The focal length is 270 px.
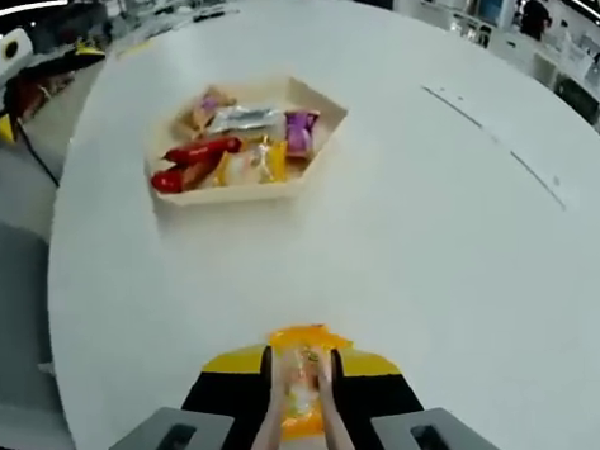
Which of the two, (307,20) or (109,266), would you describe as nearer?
(109,266)

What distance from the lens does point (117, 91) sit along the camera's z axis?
45.0 cm

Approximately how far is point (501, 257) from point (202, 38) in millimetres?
863

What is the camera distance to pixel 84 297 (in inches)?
7.19

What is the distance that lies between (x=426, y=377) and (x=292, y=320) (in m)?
0.101

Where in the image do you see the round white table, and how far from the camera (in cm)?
(475, 242), 20.0 cm

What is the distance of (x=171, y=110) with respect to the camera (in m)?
0.349

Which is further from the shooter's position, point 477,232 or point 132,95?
point 132,95

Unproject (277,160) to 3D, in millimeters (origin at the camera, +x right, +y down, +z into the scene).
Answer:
(-19, -54, 219)

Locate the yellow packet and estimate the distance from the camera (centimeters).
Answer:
[306,339], 14.0 centimeters

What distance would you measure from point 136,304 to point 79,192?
0.688 feet

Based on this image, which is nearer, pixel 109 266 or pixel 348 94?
pixel 109 266

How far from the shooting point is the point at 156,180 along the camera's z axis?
0.196 meters

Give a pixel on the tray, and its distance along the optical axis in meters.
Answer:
[241, 195], 0.210 meters

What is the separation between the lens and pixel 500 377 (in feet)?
0.435

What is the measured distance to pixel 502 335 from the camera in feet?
0.495

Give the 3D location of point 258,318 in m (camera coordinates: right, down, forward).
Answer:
(-0.029, 0.064, 0.175)

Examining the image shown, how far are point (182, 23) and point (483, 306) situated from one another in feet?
4.375

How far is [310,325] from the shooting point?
6.74 inches

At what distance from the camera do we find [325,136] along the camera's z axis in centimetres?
26.9
